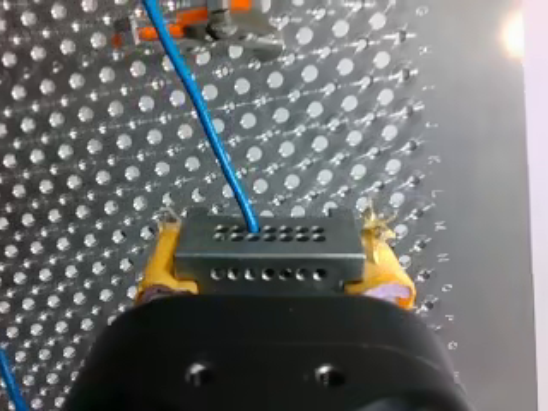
Straight-line distance, point x=523, y=50 to point x=83, y=341?
A. 0.179 metres
B. 0.341 metres
B
Can you tell how far point x=523, y=50 is from the camera?
A. 0.451 metres
B. 0.294 metres
B
Camera-to-point x=83, y=341 range?
A. 0.757 metres
B. 1.557 metres
C. 0.368 metres
D. 0.179 metres
C
Using depth, how far is point x=357, y=31 from point x=11, y=283?
A. 0.285 metres
B. 0.156 metres
C. 0.523 metres
D. 0.085 metres
A
How far apart are point x=165, y=89 and point x=454, y=43 in real space, point to point?
A. 0.339 metres
B. 0.085 metres
C. 0.676 metres
D. 0.170 metres
D
depth from camera for point x=11, y=283
A. 0.362 metres
B. 0.678 metres
A
What is the distance between the camera and point x=165, y=89?
A. 0.099 metres
B. 0.145 metres
C. 0.214 metres
D. 0.314 metres
D
Does point x=454, y=43 lie beyond 0.1 metres of the camera?
A. No
B. Yes
B
